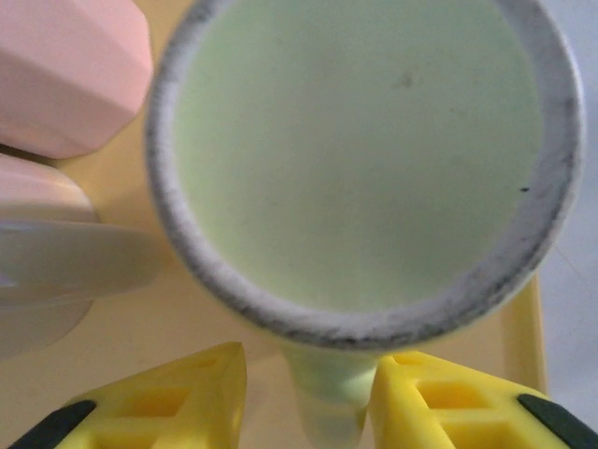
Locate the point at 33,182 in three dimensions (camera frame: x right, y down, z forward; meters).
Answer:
(-0.097, -0.015, 0.133)

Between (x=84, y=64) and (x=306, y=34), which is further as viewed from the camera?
(x=84, y=64)

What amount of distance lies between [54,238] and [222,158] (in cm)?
5.0

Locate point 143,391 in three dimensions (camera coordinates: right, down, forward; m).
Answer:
(-0.030, 0.032, 0.069)

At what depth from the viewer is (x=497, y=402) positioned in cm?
6.1

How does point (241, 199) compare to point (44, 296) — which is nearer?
point (241, 199)

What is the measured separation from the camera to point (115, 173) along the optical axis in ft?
0.522

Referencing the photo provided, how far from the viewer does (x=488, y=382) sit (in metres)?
0.069

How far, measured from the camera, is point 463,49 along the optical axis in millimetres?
50

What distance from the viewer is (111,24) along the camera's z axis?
13.2 centimetres

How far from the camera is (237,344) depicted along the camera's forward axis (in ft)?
0.287

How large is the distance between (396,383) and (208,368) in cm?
3.8

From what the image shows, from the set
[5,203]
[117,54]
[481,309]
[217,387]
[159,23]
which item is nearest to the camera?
[481,309]

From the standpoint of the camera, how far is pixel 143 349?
0.506 feet

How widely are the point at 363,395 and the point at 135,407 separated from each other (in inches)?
1.75

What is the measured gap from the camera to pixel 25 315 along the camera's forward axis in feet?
0.409

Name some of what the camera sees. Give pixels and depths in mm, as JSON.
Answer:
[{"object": "pale green mug", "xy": [364, 151], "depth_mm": 52}]

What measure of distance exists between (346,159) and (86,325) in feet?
0.505
